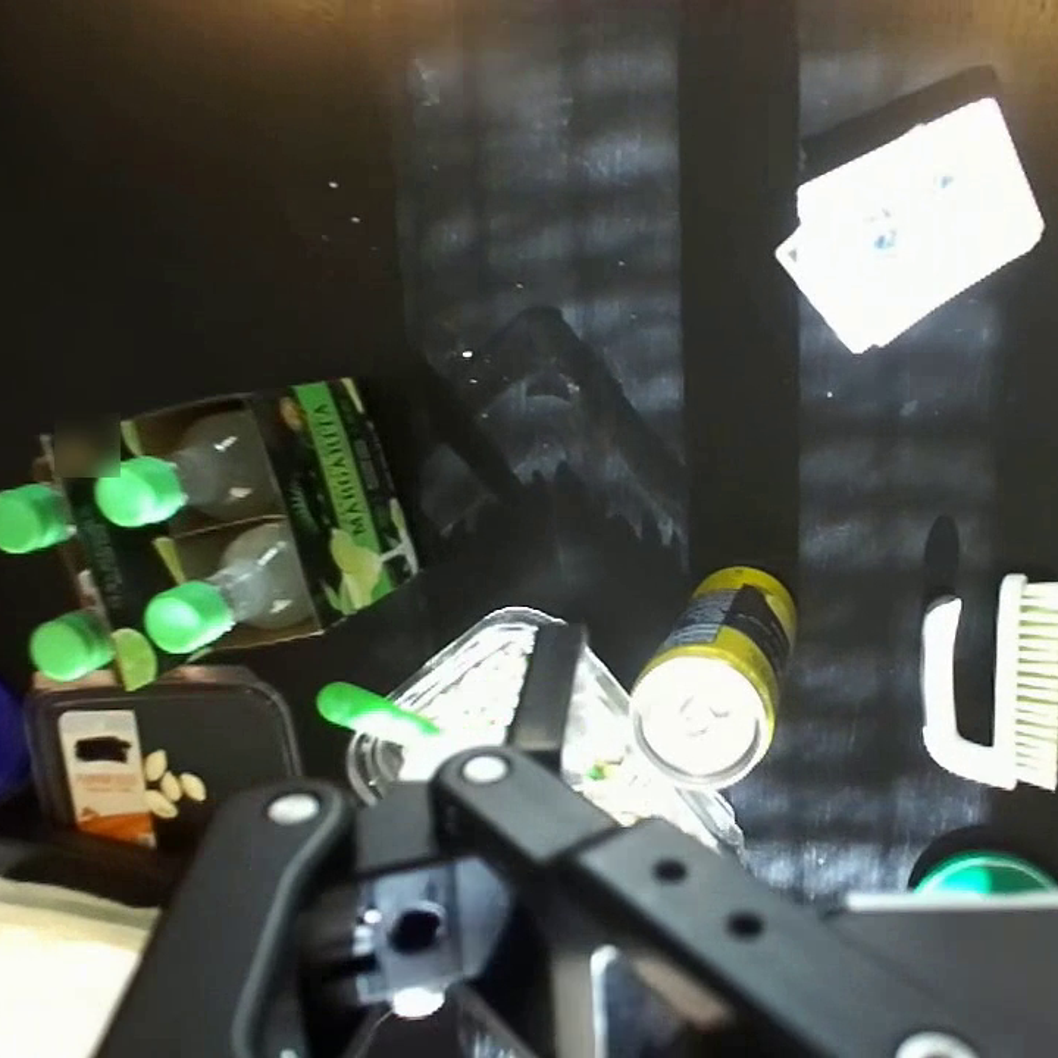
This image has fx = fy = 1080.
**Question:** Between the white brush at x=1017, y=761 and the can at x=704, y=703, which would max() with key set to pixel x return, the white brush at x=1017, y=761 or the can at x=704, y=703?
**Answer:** the white brush

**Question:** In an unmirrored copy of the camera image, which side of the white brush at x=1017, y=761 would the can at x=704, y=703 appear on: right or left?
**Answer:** left

